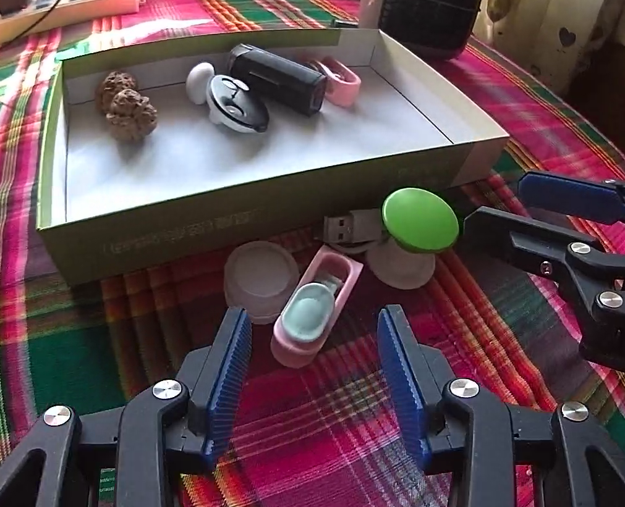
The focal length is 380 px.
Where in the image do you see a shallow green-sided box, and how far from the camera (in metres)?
(201,226), 0.140 metres

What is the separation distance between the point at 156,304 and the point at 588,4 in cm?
101.0

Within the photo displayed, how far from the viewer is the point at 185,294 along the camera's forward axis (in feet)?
0.47

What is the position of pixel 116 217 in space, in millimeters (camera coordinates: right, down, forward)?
(-67, -11, 117)

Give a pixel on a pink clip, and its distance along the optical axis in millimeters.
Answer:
[340, 81], 230 millimeters

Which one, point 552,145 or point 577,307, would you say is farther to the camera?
point 552,145

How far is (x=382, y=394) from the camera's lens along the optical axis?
0.13 m

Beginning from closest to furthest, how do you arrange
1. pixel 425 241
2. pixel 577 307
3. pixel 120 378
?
pixel 577 307
pixel 120 378
pixel 425 241

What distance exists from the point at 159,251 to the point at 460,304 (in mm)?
131

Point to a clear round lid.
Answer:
(259, 278)

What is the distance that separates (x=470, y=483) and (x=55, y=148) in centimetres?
20.0

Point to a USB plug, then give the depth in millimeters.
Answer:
(350, 226), 159 millimeters

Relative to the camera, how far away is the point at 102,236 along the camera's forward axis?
0.393 feet

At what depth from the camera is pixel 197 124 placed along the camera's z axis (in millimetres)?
204

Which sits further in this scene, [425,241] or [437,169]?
[437,169]

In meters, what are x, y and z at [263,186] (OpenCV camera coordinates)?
(-0.018, -0.025, 0.139)

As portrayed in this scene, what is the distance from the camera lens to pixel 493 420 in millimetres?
67

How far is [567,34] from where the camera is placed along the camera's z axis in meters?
0.65

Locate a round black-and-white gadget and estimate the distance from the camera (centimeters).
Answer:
(235, 102), 19.5 centimeters

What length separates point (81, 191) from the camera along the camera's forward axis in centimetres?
16.0

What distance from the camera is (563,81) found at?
74.5 centimetres

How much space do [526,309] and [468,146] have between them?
0.09 metres
